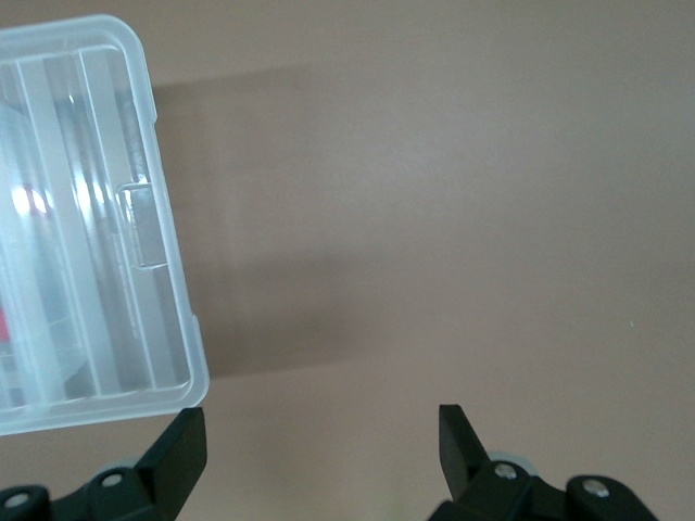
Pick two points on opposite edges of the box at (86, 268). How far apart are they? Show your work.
Real size ≈ 38.4 cm
Endpoints: (54, 23), (106, 420)
Size in pixels = sqrt((106 - 54)^2 + (420 - 23)^2) = 400 px
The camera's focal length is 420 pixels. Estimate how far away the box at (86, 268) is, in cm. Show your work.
Distance = focal length * real size / size in pixels = 420 * 38.4 / 400 = 40.3 cm
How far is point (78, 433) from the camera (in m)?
0.630
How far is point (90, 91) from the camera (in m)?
0.415
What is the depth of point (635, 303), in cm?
59.3
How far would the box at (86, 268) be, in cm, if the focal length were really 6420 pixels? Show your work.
Distance = focal length * real size / size in pixels = 6420 * 38.4 / 400 = 616.3 cm
